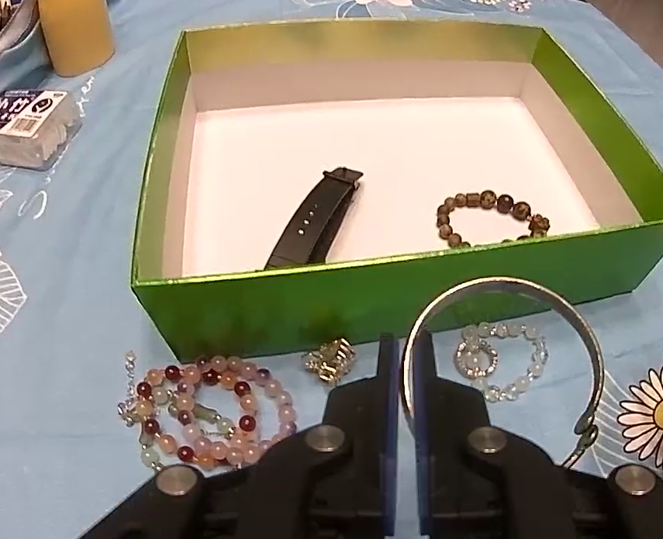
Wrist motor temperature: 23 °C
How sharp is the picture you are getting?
Fairly clear, slightly soft

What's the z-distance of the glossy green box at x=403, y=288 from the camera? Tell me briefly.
From the lens, the glossy green box at x=403, y=288 is about 20.2 cm away.

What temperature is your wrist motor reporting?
My wrist motor is reporting 23 °C.

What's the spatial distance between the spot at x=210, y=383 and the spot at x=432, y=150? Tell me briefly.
The distance separating the spot at x=210, y=383 and the spot at x=432, y=150 is roughly 21.6 cm.

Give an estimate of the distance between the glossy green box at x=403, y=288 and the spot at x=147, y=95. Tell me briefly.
From the glossy green box at x=403, y=288 to the spot at x=147, y=95 it is 28.7 cm.

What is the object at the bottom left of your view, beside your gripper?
It is a cluster of beaded bracelets in pink, red and pale green.

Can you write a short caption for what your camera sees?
A gripper reaches over a flowered blue tablecloth where bracelets and other accessories lie in and around an open box.

